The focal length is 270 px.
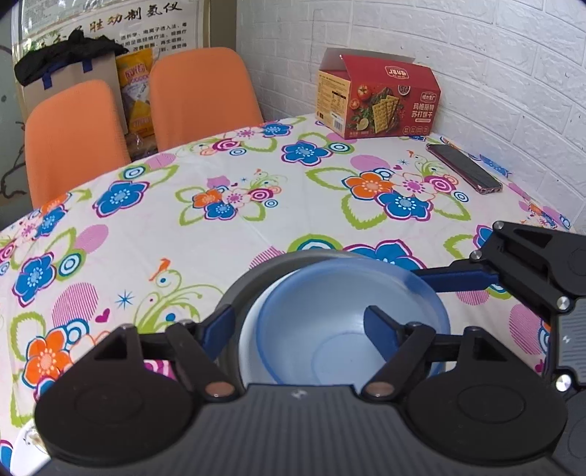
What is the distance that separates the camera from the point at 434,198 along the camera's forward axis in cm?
34.1

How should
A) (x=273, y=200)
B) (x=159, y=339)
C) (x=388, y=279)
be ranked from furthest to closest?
(x=273, y=200)
(x=388, y=279)
(x=159, y=339)

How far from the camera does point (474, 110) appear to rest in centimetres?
42.6

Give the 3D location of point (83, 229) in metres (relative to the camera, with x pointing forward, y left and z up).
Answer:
(0.263, 0.278, 0.017)

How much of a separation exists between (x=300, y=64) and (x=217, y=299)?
2.856 ft

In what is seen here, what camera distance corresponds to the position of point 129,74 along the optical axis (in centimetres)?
79.4

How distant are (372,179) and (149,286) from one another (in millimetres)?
303

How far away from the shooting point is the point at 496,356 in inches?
2.70

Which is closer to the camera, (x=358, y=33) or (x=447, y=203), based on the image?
(x=447, y=203)

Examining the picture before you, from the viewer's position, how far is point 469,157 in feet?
1.484

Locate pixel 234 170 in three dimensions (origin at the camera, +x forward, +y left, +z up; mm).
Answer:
(362, 95, 100)

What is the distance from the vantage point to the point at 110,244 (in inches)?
9.82

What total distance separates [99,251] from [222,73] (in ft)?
2.540

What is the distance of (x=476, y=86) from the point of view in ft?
1.300

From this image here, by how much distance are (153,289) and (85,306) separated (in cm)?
7.7

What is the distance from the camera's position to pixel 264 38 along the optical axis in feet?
2.825

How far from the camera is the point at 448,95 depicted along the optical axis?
460 mm

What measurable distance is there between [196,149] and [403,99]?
382mm

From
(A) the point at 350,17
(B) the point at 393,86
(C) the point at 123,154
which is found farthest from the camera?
(C) the point at 123,154

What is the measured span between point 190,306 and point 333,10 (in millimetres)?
818

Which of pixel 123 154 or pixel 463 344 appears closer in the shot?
pixel 463 344

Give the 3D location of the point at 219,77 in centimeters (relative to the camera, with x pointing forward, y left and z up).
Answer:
(75.5, 27.6, 55.0)

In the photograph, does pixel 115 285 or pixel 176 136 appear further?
pixel 176 136
